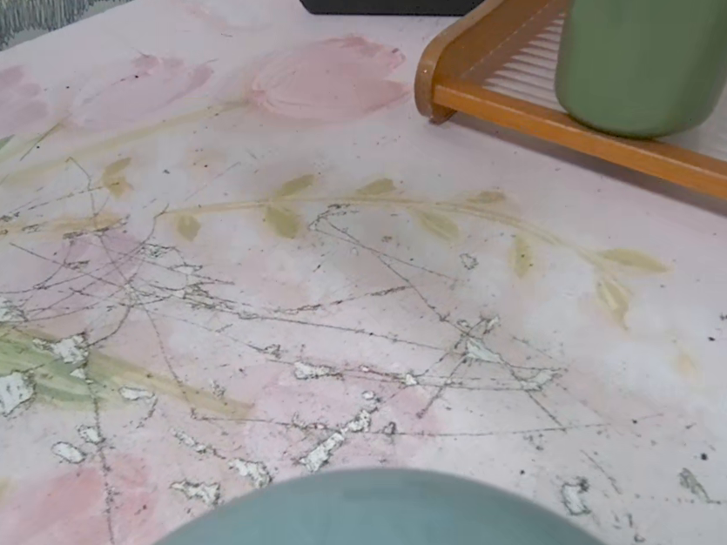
Relative to the camera, the surface at (449, 147) sits at a depth of 333 mm.
Between the surface at (663, 326) and the surface at (151, 46), the object deeper in the scene is the surface at (151, 46).
The distance between the lens and the surface at (500, 144) is 329 mm.
